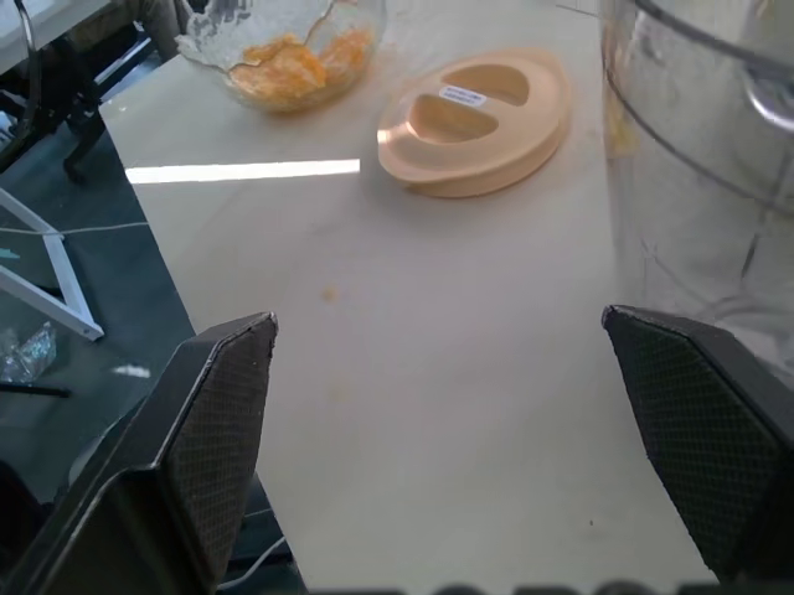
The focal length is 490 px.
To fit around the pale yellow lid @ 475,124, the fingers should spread 13 cm.
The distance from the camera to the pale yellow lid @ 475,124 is 32 cm.
